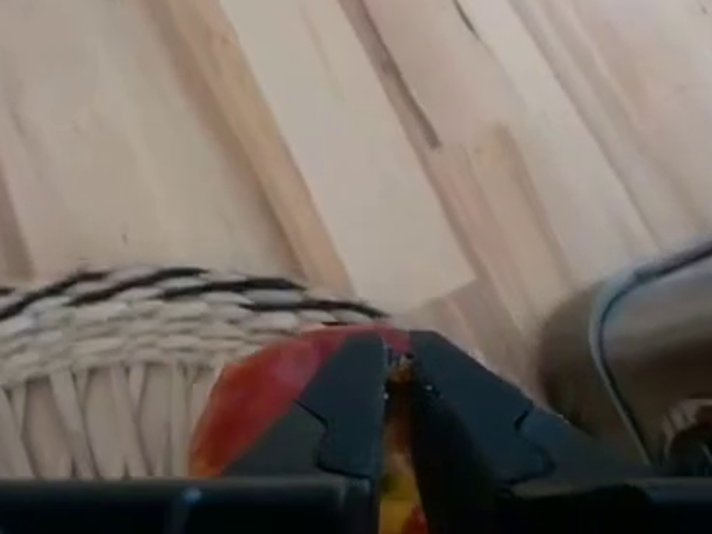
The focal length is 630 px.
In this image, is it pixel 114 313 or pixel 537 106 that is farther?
pixel 537 106

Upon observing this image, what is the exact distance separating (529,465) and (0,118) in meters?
0.21

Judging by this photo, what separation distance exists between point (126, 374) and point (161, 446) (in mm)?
24

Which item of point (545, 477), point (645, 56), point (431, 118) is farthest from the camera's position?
point (645, 56)

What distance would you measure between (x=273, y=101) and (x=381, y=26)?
2.21 inches

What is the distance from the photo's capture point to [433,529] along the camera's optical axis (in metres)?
0.09

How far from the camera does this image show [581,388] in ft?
0.62

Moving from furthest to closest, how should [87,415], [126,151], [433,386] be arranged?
[126,151] > [87,415] > [433,386]

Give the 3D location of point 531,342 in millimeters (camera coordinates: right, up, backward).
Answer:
(59, -25, -214)

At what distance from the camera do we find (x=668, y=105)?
25.6 cm

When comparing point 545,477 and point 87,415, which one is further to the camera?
point 87,415

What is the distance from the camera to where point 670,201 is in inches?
9.55

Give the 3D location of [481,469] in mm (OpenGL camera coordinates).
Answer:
(13, -21, -65)

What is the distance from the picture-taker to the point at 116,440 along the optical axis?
180 mm

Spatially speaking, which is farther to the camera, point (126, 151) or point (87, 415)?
point (126, 151)

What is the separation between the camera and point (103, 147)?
210mm

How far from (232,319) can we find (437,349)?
0.369 ft

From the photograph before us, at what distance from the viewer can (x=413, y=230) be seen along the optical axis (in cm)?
21.9

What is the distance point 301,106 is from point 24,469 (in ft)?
0.48

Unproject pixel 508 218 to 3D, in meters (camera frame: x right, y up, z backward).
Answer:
(0.055, 0.018, -0.227)

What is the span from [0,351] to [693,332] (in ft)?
0.61

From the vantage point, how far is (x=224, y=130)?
0.716 feet

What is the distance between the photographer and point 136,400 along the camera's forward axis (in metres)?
0.18
